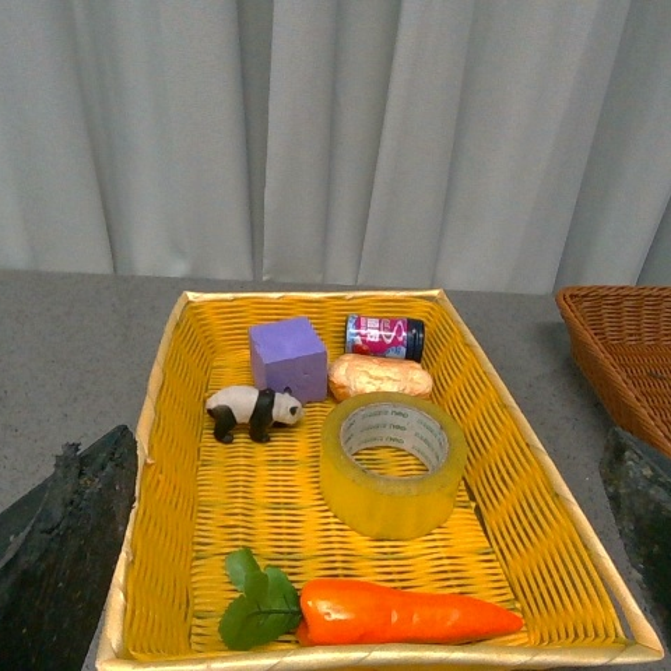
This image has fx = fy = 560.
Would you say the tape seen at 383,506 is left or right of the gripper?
right
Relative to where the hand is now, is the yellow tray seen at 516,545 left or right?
right
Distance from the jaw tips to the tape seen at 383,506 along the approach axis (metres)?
0.198 m
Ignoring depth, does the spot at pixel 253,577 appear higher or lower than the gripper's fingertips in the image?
lower
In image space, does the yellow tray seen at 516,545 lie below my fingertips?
yes
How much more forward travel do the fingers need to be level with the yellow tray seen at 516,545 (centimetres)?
18.5 cm
